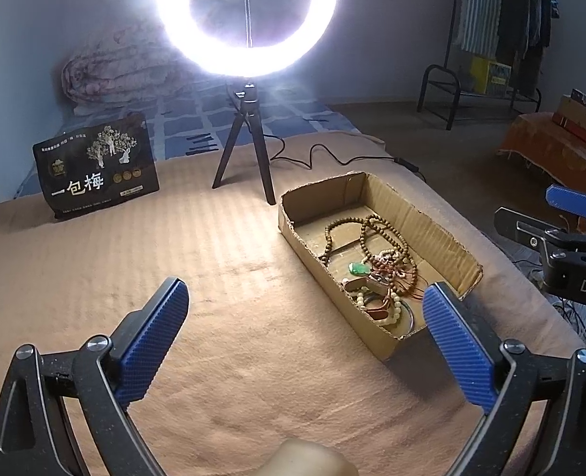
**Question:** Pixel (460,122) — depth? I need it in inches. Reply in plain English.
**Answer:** From the lens, pixel (460,122) is about 69.0 in away.

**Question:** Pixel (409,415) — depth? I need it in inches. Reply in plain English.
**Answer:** From the lens, pixel (409,415) is about 10.0 in away.

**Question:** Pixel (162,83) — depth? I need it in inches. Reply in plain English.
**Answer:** From the lens, pixel (162,83) is about 38.1 in away.

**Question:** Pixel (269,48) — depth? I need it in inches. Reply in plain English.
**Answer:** From the lens, pixel (269,48) is about 15.0 in away.

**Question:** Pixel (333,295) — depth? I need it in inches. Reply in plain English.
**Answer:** From the lens, pixel (333,295) is about 13.5 in away.

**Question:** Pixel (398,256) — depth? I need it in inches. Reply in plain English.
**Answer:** From the lens, pixel (398,256) is about 16.1 in away.

